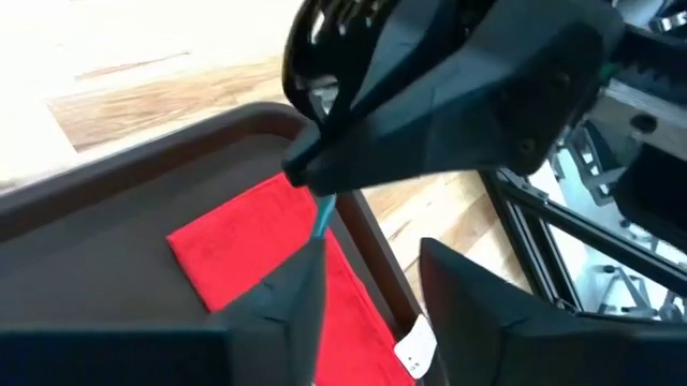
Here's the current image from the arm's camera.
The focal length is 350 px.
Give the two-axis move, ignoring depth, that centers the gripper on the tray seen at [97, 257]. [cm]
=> 16.8 cm left and 5.6 cm down, then it's aligned.
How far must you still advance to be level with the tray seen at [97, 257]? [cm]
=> 9.4 cm in the pointing direction.
